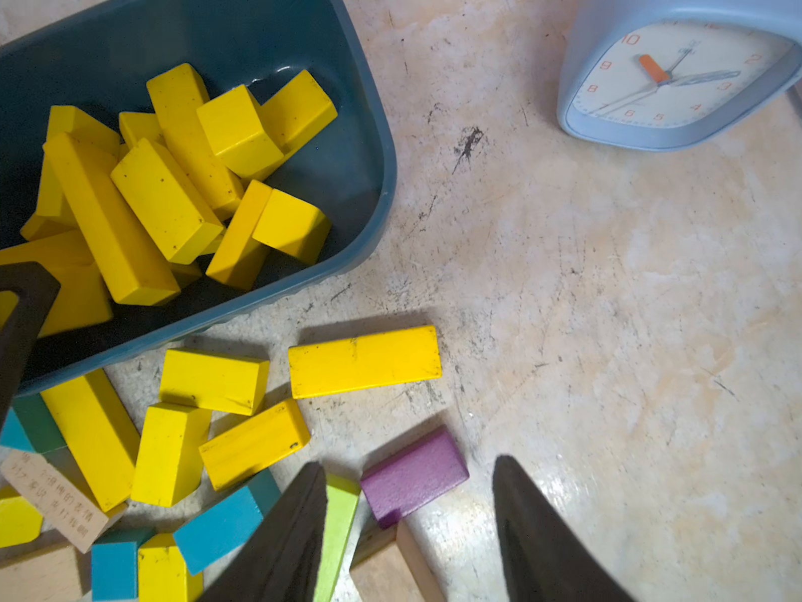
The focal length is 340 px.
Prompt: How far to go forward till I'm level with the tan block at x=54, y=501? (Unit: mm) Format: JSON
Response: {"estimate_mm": 67}

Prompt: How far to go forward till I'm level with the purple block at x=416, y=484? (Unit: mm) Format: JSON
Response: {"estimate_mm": 66}

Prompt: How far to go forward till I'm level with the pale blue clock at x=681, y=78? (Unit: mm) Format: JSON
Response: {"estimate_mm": 136}

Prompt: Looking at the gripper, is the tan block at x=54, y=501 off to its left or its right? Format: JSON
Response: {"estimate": "left"}

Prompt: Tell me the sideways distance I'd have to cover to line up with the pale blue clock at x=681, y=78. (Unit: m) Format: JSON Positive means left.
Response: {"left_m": -0.137}

